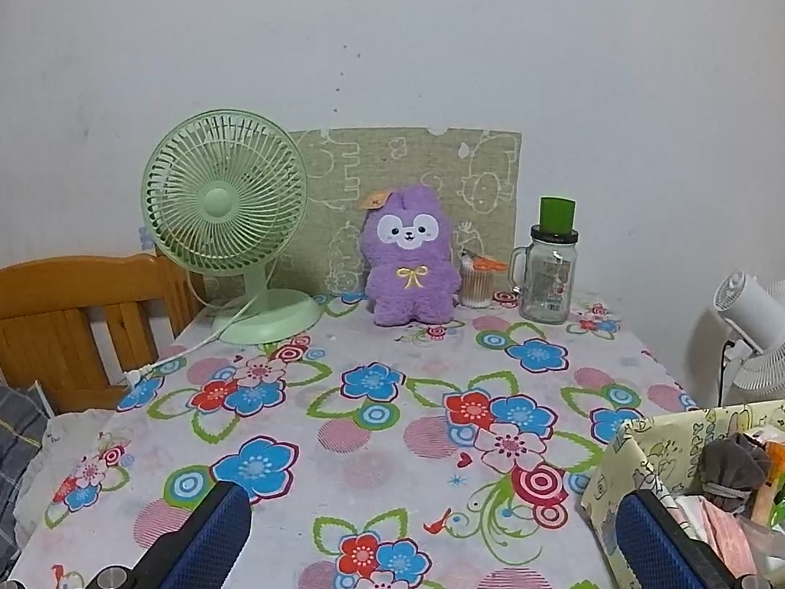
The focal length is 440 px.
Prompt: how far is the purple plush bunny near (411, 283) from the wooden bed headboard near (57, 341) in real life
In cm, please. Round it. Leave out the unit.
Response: 78

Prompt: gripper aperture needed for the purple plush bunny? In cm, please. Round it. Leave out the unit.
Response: 12

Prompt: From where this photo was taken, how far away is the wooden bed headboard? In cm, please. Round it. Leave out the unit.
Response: 70

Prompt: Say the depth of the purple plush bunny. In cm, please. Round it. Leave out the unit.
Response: 62

